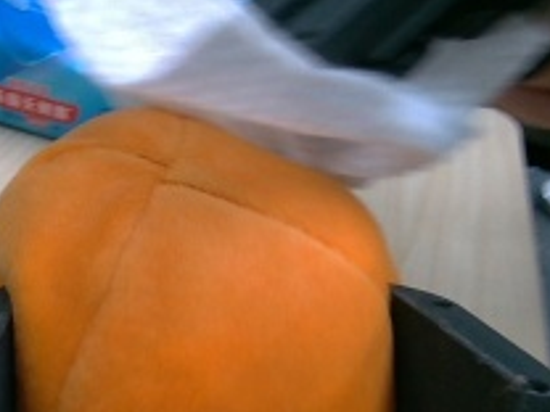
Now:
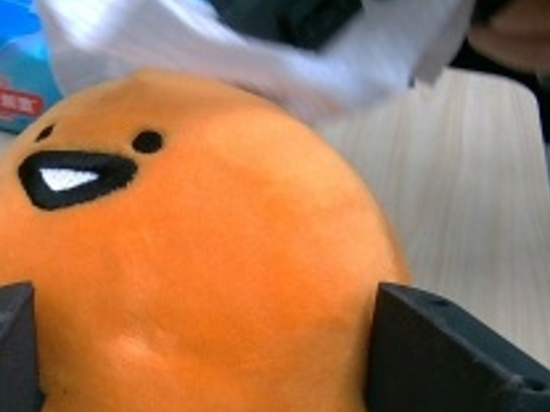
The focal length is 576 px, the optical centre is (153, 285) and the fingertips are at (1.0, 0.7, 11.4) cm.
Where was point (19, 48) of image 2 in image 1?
[61, 61]
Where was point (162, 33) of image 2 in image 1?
[227, 65]
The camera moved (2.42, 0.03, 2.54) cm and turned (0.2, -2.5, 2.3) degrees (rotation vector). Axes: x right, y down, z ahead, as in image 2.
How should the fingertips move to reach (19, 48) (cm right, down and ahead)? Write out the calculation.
Match in image 1: (61, 61)
Lens distortion: small
Without the rotation = (61, 61) rotated by (-0.2, 2.5, -2.3) degrees = (78, 68)
Parallax in x = 78 − 19 = 59 px
Pixels from centre = 78 − 153 = -75 px
Depth = (focal length × move right − pixels from centre × move ahead) ÷ parallax = (576 × 2.42 − (-75) × 2.54) ÷ 59 = (1393.92 − (-190.5)) ÷ 59 = 1584.42 ÷ 59 = 26.9 cm
Right of the camera = (x − centre x) × depth ÷ focal length = (19 − 153) × 26.9 ÷ 576 = -6.3 cm
Down from the camera = (y − centre y) × depth ÷ focal length = (48 − 285) × 26.9 ÷ 576 = -11.1 cm
Offset = (right, down, depth) − fingertips = (-6.3, -11.1, 26.9) − (1.0, 0.7, 11.4) = (-7.3, -11.8, 15.5) cm
Would the fingertips close on that exact spot? no
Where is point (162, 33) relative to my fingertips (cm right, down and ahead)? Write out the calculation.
Match in image 1: (227, 65)
Lens distortion: small
Without the rotation = (227, 65) rotated by (-0.2, 2.5, -2.3) degrees = (244, 63)
Parallax in x = 244 − 162 = 82 px
Pixels from centre = 244 − 153 = 91 px
Depth = (focal length × move right − pixels from centre × move ahead) ÷ parallax = (576 × 2.42 − 91 × 2.54) ÷ 82 = (1393.92 − 231.14) ÷ 82 = 1162.78 ÷ 82 = 14.2 cm
Right of the camera = (x − centre x) × depth ÷ focal length = (162 − 153) × 14.2 ÷ 576 = 0.2 cm
Down from the camera = (y − centre y) × depth ÷ focal length = (33 − 285) × 14.2 ÷ 576 = -6.2 cm
Offset = (right, down, depth) − fingertips = (0.2, -6.2, 14.2) − (1.0, 0.7, 11.4) = (-0.8, -6.9, 2.8) cm
Would the fingertips close on that exact spot? no
